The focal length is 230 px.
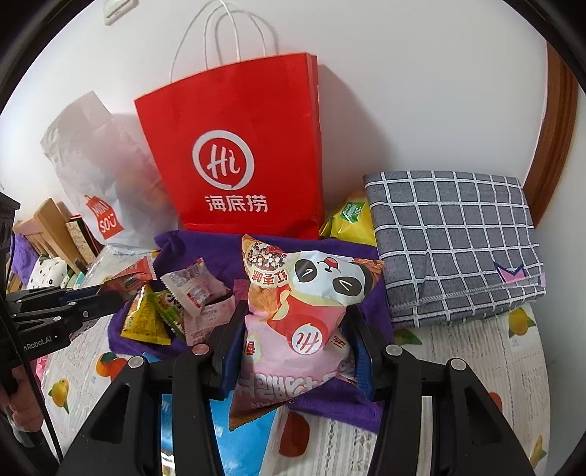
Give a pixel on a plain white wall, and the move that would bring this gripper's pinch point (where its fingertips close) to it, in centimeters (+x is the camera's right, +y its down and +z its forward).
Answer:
(421, 92), offset (18.4, -27.2, 11.0)

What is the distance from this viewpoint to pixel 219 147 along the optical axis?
23.5 centimetres

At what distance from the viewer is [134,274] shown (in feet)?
0.49

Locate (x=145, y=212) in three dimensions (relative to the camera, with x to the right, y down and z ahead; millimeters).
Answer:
(-254, -61, 311)

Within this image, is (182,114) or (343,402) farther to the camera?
(182,114)

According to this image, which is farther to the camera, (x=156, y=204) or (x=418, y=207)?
(x=156, y=204)

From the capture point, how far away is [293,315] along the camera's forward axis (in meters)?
0.09

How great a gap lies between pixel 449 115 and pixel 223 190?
1.210ft

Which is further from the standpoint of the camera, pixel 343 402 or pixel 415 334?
pixel 415 334

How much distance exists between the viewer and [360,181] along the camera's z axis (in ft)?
1.20

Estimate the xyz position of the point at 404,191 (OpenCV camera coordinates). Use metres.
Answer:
(0.159, -0.087, 0.303)

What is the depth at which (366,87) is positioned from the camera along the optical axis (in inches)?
10.02

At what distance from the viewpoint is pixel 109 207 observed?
0.921 feet

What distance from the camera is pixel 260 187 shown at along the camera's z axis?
10.70 inches

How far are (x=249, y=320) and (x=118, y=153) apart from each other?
0.35 metres

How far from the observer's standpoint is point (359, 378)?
7.9 cm

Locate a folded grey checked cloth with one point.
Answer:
(451, 238)

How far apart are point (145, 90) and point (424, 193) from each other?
510mm

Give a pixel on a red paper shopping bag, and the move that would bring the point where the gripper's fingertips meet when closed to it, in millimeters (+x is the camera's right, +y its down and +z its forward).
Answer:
(234, 154), offset (-75, -148, 112)

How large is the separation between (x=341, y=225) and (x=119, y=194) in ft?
1.14

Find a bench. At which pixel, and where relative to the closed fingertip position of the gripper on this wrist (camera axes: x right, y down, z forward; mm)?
(476, 352), offset (229, 95, 70)
